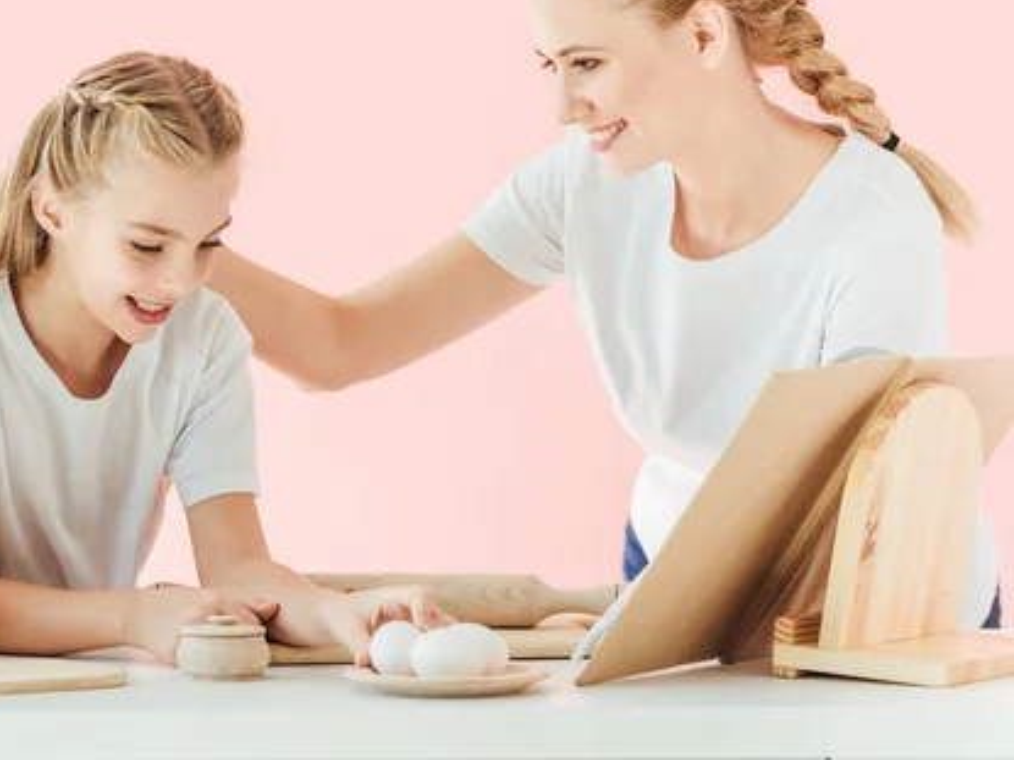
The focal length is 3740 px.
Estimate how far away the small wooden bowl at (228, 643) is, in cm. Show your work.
Opposite edges: (177, 647), (269, 647)
True span ≈ 5.9 cm
Span in the image = 269 - 177 = 92 px
Distance from the camera = focal length * true span / span in the image = 3740 * 5.9 / 92 = 239.8 cm
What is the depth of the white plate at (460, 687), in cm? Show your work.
Opposite edges: (346, 679), (550, 674)
True span ≈ 12.6 cm
Span in the image = sqrt((550 - 346)^2 + (679 - 674)^2) = 204 px
Distance from the camera = focal length * true span / span in the image = 3740 * 12.6 / 204 = 231.0 cm
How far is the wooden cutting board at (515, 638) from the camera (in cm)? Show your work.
Opposite edges: (270, 651), (581, 642)
True span ≈ 21.0 cm
Span in the image = sqrt((581 - 270)^2 + (651 - 642)^2) = 311 px
Distance from the camera = focal length * true span / span in the image = 3740 * 21.0 / 311 = 252.5 cm
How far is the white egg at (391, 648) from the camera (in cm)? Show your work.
Opposite edges: (394, 620), (394, 676)
True span ≈ 3.5 cm
Span in the image = 676 - 620 = 56 px
Distance from the camera = focal length * true span / span in the image = 3740 * 3.5 / 56 = 233.8 cm
